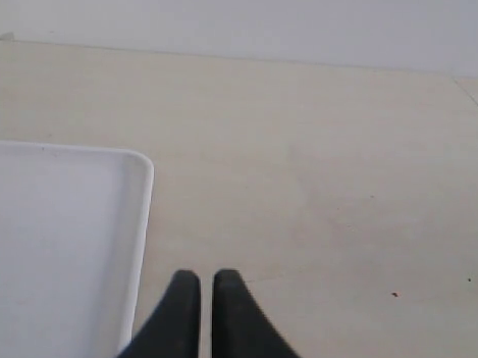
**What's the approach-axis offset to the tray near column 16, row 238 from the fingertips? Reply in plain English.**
Close to 21.3 cm.

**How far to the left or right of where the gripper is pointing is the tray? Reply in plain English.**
About 13.4 cm to the left.

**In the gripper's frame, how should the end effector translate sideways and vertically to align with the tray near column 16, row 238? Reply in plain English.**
Move 13.4 cm to the left and 9.6 cm down.

